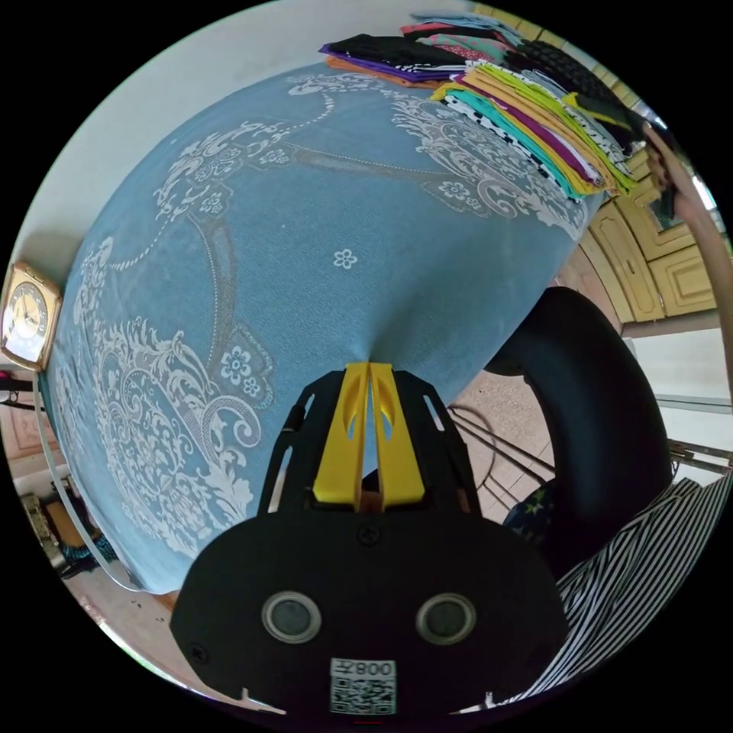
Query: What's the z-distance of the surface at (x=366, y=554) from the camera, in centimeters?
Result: 4.2 centimeters
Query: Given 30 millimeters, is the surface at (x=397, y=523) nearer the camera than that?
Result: No
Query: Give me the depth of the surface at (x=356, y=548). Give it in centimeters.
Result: 4.4 centimeters
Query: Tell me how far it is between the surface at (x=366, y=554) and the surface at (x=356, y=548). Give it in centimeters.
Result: 0.3 centimeters
